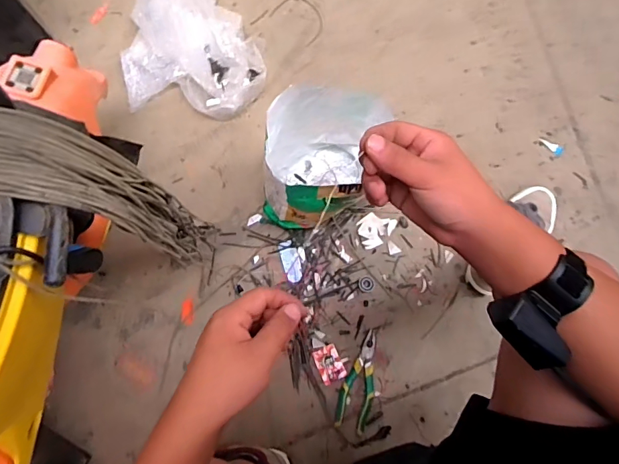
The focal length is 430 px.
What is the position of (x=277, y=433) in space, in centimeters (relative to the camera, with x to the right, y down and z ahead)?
(-6.3, 40.2, 85.0)

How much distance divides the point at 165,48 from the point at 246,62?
0.195 m

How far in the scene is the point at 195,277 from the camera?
922mm

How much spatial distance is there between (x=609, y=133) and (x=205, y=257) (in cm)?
98.6

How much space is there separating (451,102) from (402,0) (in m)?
0.320

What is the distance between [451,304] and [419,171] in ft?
2.096

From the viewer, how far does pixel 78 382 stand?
0.876m

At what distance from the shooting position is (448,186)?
0.340m

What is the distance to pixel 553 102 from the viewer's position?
103.3 cm

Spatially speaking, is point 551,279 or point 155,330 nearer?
point 551,279

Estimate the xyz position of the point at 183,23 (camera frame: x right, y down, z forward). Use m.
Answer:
(-0.311, -0.512, 1.049)

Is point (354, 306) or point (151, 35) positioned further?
point (151, 35)

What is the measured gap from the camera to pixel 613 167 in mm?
986

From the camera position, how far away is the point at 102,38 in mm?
1082

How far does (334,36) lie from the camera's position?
43.12 inches

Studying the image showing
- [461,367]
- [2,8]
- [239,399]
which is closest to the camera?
[239,399]

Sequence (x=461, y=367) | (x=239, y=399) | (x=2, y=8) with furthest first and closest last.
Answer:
(x=2, y=8), (x=461, y=367), (x=239, y=399)

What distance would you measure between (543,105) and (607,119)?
15.1cm

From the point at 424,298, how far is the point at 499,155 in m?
0.384

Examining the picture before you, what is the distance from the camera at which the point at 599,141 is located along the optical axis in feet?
3.303

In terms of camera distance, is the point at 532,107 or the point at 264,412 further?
the point at 532,107

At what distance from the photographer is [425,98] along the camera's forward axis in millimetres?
1044

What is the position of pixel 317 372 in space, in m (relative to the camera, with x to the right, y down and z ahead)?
(0.017, 0.289, 0.879)
